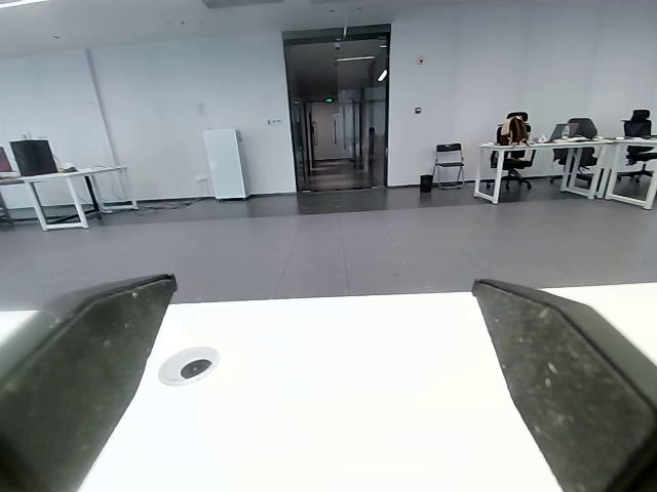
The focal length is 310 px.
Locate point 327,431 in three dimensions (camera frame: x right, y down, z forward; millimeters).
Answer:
(1, 128, 238)

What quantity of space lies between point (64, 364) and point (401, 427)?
233 mm

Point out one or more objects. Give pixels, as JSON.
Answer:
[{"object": "dark doorway", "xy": [337, 114]}, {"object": "white cabinet", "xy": [226, 164]}]

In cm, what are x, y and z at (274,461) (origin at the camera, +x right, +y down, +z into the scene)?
(-3.7, 13.9, 21.9)

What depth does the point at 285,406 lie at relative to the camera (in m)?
0.263

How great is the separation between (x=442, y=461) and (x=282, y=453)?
0.363 feet

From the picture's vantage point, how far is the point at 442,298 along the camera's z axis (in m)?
0.411

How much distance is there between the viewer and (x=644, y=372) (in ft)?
0.160

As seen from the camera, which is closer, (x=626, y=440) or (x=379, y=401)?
(x=626, y=440)

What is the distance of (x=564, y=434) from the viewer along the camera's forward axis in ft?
0.200

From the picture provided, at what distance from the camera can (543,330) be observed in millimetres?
67

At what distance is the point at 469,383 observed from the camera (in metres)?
0.273

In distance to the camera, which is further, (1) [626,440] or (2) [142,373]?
(2) [142,373]

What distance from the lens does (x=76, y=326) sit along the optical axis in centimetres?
5.9

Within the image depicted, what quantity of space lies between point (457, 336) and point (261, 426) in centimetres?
21.7

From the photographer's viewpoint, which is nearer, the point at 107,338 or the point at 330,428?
the point at 107,338

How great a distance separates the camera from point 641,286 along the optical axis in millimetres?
412

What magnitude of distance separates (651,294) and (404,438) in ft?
1.317
